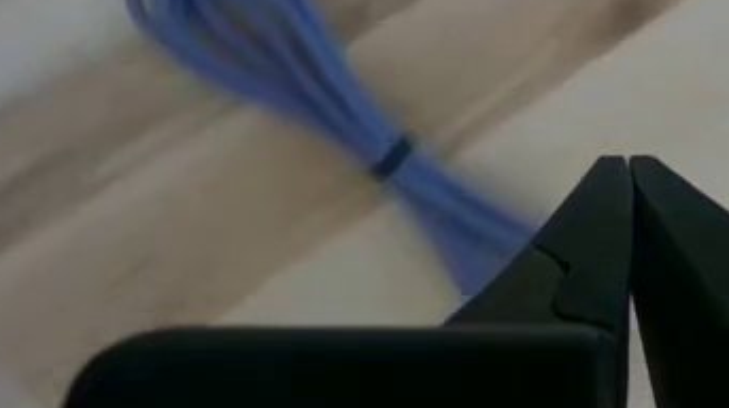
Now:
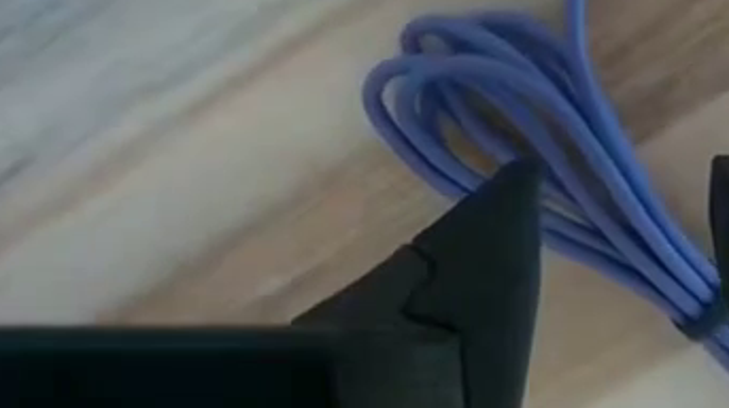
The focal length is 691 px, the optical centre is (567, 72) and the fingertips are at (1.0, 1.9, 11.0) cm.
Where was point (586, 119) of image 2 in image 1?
[304, 16]
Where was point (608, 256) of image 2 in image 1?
[318, 120]
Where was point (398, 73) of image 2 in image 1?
out of view
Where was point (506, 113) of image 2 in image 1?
[243, 9]
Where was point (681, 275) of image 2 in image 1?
[369, 131]
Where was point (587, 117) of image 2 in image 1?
[305, 15]
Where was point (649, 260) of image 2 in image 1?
[347, 121]
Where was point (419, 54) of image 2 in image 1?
out of view
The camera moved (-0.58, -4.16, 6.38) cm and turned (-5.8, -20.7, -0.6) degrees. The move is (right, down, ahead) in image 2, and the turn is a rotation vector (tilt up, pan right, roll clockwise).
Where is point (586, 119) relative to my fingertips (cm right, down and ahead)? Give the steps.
Same point in image 1: (304, 16)
Lens distortion: small
Without the rotation = (304, 16) rotated by (5.8, 20.7, 0.6) degrees = (565, -51)
Disparity in y = -51 − 119 = -170 px
Pixels from centre = -51 − 72 = -123 px
Depth = (focal length × move down − pixels from centre × move ahead) ÷ disparity = (691 × (-4.16) − (-123) × 6.38) ÷ (-170) = (-2874.56 − (-784.74)) ÷ (-170) = -2089.82 ÷ (-170) = 12.3 cm
Right of the camera = (x − centre x) × depth ÷ focal length = (586 − 567) × 12.3 ÷ 691 = 0.3 cm
Down from the camera = (y − centre y) × depth ÷ focal length = (119 − 72) × 12.3 ÷ 691 = 0.8 cm
Offset = (right, down, depth) − fingertips = (0.3, 0.8, 12.3) − (1.0, 1.9, 11.0) = (-0.7, -1.1, 1.3) cm
Between the fingers? no
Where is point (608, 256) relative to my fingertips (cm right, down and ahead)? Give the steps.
Same point in image 1: (318, 120)
Lens distortion: small
Without the rotation = (318, 120) rotated by (5.8, 20.7, 0.6) degrees = (578, 47)
Disparity in y = 47 − 256 = -209 px
Pixels from centre = 47 − 72 = -25 px
Depth = (focal length × move down − pixels from centre × move ahead) ÷ disparity = (691 × (-4.16) − (-25) × 6.38) ÷ (-209) = (-2874.56 − (-159.5)) ÷ (-209) = -2715.06 ÷ (-209) = 13.0 cm
Right of the camera = (x − centre x) × depth ÷ focal length = (608 − 567) × 13.0 ÷ 691 = 0.8 cm
Down from the camera = (y − centre y) × depth ÷ focal length = (256 − 72) × 13.0 ÷ 691 = 3.5 cm
Offset = (right, down, depth) − fingertips = (0.8, 3.5, 13.0) − (1.0, 1.9, 11.0) = (-0.2, 1.6, 2.0) cm
Between the fingers? no
